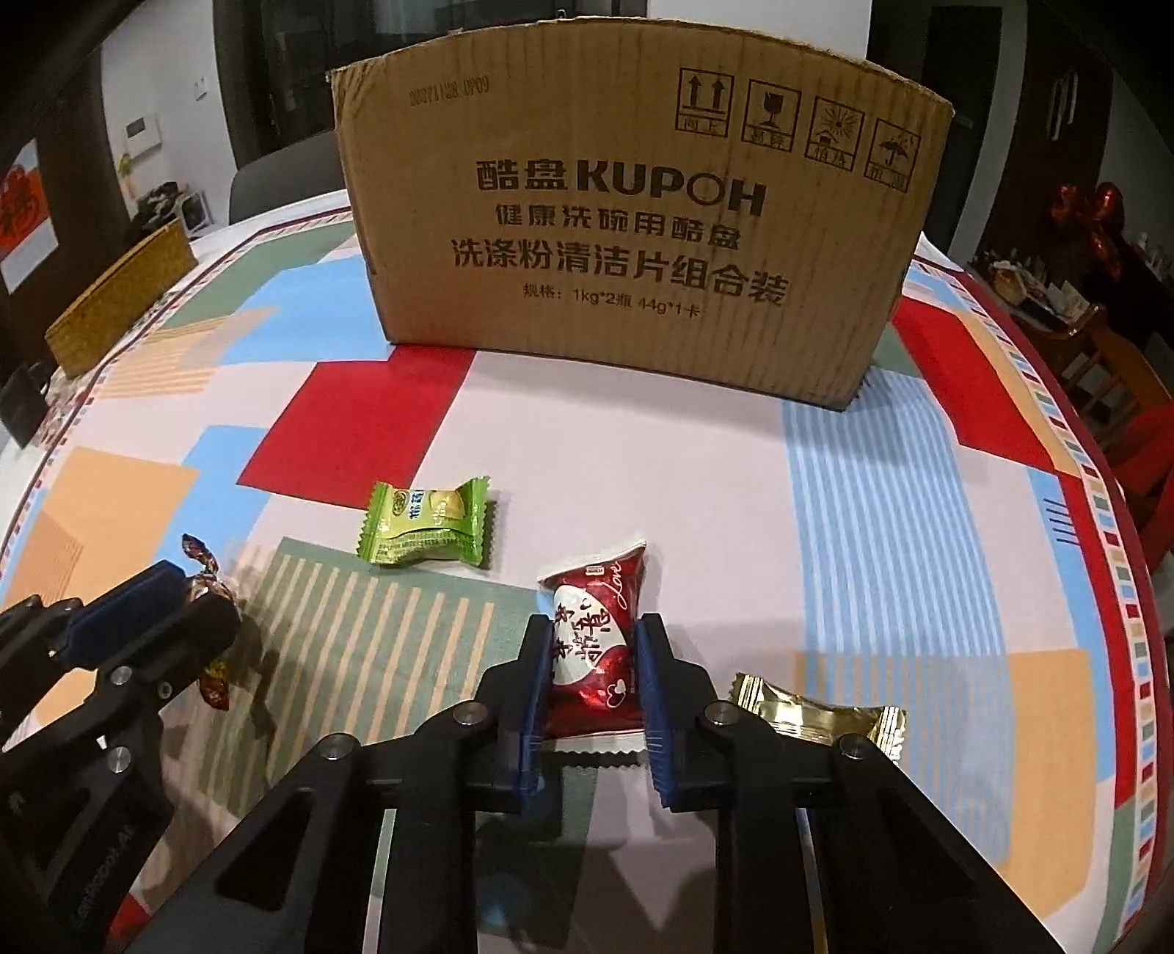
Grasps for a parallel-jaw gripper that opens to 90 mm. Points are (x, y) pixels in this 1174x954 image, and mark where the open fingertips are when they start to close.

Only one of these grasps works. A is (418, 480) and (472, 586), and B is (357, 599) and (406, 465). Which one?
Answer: B

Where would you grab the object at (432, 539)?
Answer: [[409, 597], [437, 476]]

